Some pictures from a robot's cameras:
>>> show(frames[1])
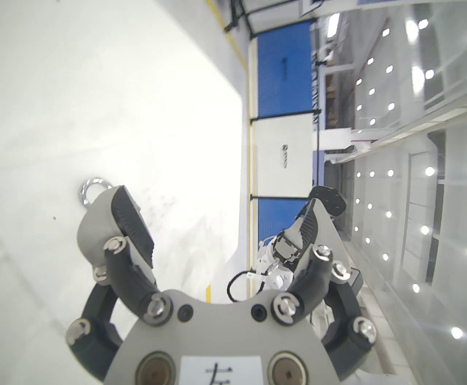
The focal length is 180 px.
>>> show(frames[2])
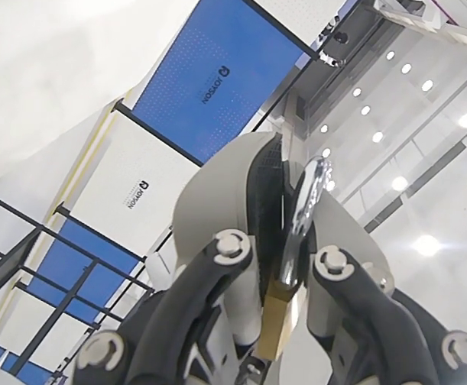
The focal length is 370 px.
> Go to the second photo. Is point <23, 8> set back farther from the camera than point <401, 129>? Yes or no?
no
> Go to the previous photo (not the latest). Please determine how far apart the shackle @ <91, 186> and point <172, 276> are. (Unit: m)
0.23 meters
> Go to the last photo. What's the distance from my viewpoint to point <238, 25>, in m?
3.20 meters
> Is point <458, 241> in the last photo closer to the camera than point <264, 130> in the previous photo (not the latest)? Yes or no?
no
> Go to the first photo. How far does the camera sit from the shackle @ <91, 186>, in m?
0.19 meters
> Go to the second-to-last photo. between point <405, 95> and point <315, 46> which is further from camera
point <405, 95>
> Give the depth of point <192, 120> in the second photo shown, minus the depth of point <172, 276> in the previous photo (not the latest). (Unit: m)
3.49 meters
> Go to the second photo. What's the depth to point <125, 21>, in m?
0.36 meters
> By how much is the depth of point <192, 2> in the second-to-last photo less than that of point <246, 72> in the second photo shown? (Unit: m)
1.96 meters
